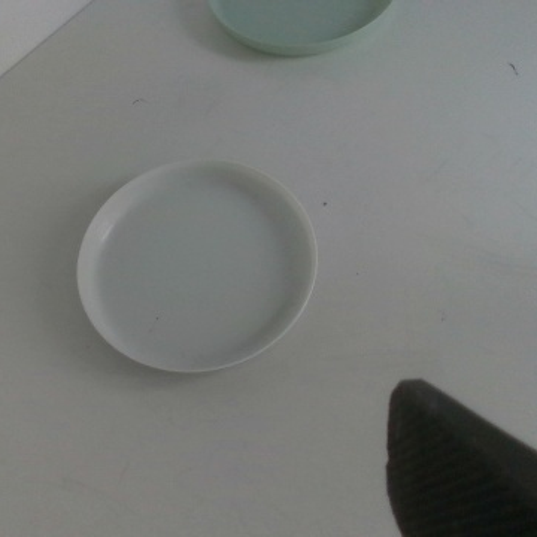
breadth of the white bowl @ 194,266 - 19.0 cm
camera-to-green bowl @ 302,21 distance - 67.8 cm
the white bowl @ 194,266 camera range - 55.0 cm
